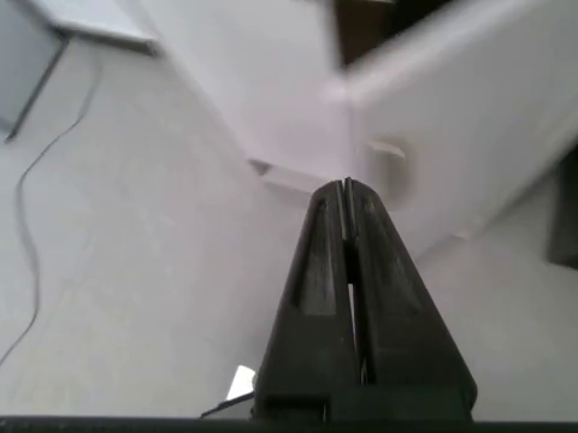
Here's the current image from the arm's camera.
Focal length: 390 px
Question: Can you tell how much farther the camera is from the spot at pixel x=102, y=297 than from the spot at pixel x=243, y=82? Roughly is fine. Don't use digits.
Answer: fifty-five centimetres

Question: depth of the spot at pixel x=128, y=261
Roughly is fine. Don't use digits.
Answer: one hundred twenty-one centimetres

Question: What is the depth value of the spot at pixel x=27, y=212? Roughly is fine. Don't use digits.
Answer: one hundred thirty-two centimetres

Question: How far away does the spot at pixel x=255, y=176 sit from the point where this was shot? Roughly is fine. Don't use digits.
Answer: one hundred eighteen centimetres

Question: What's the camera's distance to the spot at pixel x=133, y=276? Roughly is fine. Don't use digits.
Answer: one hundred twenty centimetres

